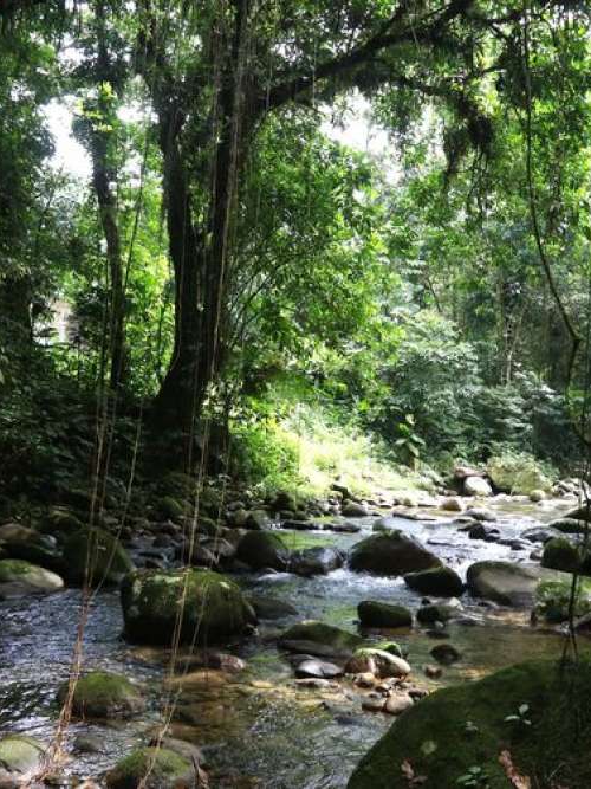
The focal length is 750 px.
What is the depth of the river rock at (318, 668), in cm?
449.4
